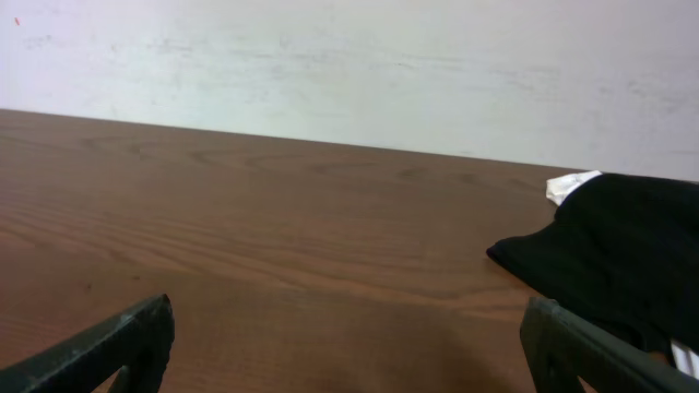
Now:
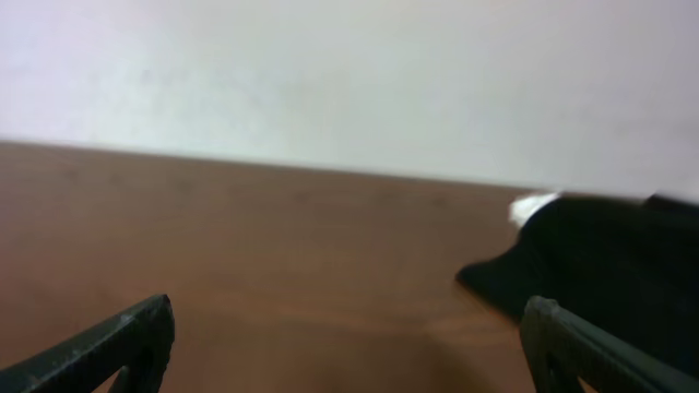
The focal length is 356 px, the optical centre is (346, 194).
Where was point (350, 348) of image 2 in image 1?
[372, 320]
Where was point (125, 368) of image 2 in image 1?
on the gripper
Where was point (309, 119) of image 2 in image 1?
[331, 92]
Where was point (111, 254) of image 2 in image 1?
[126, 221]
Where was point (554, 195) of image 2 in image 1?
[595, 174]
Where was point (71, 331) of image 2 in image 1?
[82, 291]
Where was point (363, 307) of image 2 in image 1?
[386, 279]
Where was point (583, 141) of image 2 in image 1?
[627, 116]
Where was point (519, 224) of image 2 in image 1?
[556, 201]
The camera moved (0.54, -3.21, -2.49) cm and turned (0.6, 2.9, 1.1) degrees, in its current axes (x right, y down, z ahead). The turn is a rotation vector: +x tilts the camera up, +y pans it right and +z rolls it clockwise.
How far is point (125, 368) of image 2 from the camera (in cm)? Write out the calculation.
Same point in image 1: it moves with the camera, so can't triangulate
Depth by eye: about 8.1 cm
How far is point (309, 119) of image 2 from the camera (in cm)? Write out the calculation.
Same point in image 1: (331, 92)
Lens distortion: small
Without the rotation = (331, 92) rotated by (-0.6, -2.9, -1.1) degrees = (311, 96)
Parallax in y = 96 - 119 = -23 px
Pixels from centre = 96 - 194 = -98 px
Depth = (focal length * move down - pixels from centre * move ahead) / parallax = (356 * (-3.21) - (-98) * (-2.49)) / (-23) = (-1142.76 - 244.02) / (-23) = -1386.78 / (-23) = 60.3 cm
